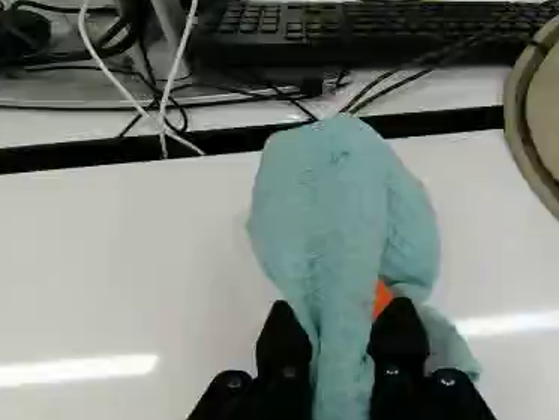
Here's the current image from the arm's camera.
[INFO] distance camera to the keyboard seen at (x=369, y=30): 0.342 meters
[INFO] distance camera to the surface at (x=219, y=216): 0.258 meters
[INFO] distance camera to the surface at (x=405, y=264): 0.145 meters
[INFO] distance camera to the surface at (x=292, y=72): 0.343 meters
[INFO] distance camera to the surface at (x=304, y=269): 0.131 meters
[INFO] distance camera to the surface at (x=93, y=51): 0.301 meters
